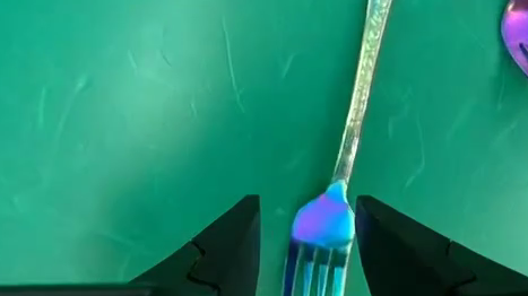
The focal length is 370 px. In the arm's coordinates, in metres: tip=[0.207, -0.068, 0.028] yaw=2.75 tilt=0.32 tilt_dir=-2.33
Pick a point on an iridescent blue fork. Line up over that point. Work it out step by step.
Iridescent blue fork: at (345, 177)
Going straight down, the gripper lands at: (290, 192)
Offset right in the image: about 0.022 m
Offset up in the image: about 0.006 m
Image right, in the arm's axes = (cos(yaw), sin(yaw)) = (cos(2.75), sin(2.75)) = (-0.924, 0.382)
Image up, in the arm's axes = (-sin(yaw), cos(yaw)) = (-0.382, -0.924)
Move = offset right * image right + offset up * image up = 0.022 * (-0.924, 0.382) + 0.006 * (-0.382, -0.924) = (-0.023, 0.003) m
New position = tip + move = (0.207, -0.068) + (-0.023, 0.003) = (0.184, -0.065) m
Length of the move = sqrt((-0.023)^2 + 0.003^2) = 0.023 m
Lined up before moving (within 0.02 m)? 0.023 >= 0.02, so no
